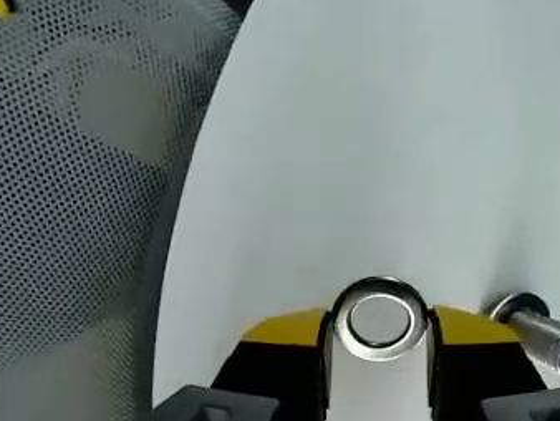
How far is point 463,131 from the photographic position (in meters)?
0.163

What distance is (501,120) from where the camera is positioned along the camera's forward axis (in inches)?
6.23

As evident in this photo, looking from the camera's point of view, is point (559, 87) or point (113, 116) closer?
point (559, 87)

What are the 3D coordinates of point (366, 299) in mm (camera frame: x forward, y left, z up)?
(128, -32, -35)

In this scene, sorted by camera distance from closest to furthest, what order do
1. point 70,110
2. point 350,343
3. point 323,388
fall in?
point 323,388
point 350,343
point 70,110

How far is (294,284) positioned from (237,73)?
123mm

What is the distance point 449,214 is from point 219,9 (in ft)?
0.625

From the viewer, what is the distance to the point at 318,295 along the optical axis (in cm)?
17.5

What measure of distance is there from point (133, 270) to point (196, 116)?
0.114 metres

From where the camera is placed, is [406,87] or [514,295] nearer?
[514,295]

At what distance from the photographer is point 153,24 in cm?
19.1

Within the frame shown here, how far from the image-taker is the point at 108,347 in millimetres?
225

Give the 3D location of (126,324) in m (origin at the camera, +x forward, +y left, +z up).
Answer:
(0.228, 0.115, -0.085)

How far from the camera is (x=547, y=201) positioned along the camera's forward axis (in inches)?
5.87

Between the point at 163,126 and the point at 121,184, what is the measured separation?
1.86 inches

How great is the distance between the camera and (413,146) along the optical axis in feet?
0.555

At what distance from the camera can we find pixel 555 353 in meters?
0.086

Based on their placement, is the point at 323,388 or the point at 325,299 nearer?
the point at 323,388

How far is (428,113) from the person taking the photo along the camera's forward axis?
168mm

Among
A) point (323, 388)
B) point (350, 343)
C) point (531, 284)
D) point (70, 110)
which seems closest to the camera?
point (323, 388)

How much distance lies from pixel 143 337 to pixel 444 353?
22.3 cm

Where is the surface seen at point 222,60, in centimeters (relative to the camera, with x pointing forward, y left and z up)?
(21.8, 4.2, 9.8)

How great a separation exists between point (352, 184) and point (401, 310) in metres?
0.073
